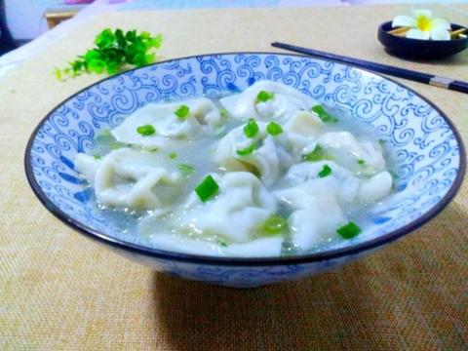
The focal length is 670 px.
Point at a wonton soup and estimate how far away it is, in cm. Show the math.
Pixel: (239, 175)
Opposite edges: (81, 172), (388, 175)
Size in pixels = √((388 - 81)² + (175 - 172)²) = 307 px
True size ≈ 14.2 cm
Depth = focal length · true size / size in pixels = 670 · 14.2 / 307 = 31.0 cm
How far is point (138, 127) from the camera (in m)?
0.348
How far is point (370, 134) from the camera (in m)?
0.346
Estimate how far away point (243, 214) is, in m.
0.288
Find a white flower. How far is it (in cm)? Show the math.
Pixel: (423, 25)
Opposite edges: (393, 19), (449, 32)
Size in pixels = √((449 - 393)² + (32 - 19)²) = 57 px
True size ≈ 4.4 cm
Depth = focal length · true size / size in pixels = 670 · 4.4 / 57 = 51.7 cm
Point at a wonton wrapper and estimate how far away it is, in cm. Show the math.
Pixel: (169, 123)
Opposite edges: (112, 135), (218, 113)
Size in pixels = √((218 - 112)² + (135 - 113)²) = 108 px
True size ≈ 5.7 cm
Depth = focal length · true size / size in pixels = 670 · 5.7 / 108 = 35.4 cm
